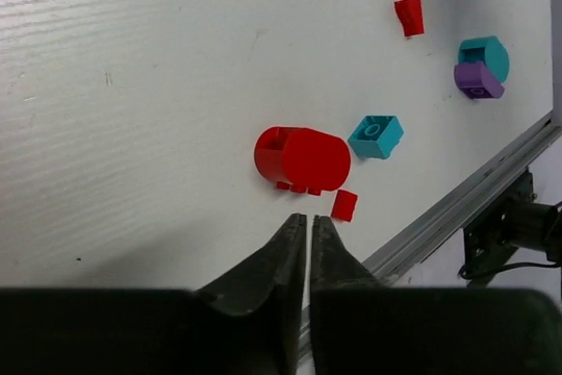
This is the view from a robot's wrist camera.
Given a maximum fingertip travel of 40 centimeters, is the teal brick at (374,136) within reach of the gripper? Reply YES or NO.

YES

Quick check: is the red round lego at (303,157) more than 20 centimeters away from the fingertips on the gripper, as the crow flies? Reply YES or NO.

NO

